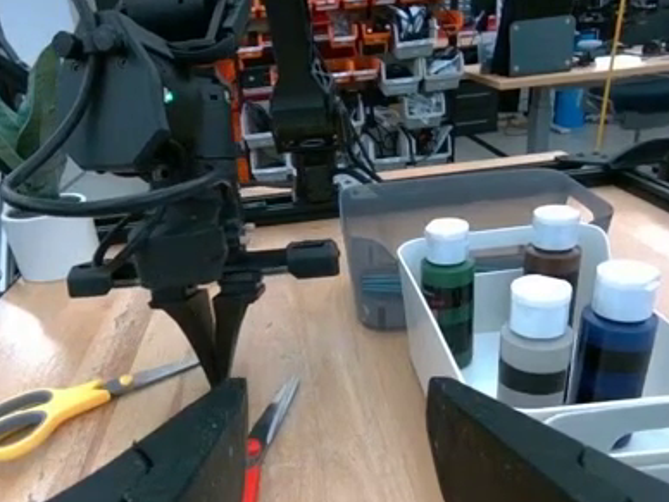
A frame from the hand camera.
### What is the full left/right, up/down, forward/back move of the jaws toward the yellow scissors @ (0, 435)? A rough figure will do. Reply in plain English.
The move is 196 millimetres to the left, 156 millimetres down and 219 millimetres forward.

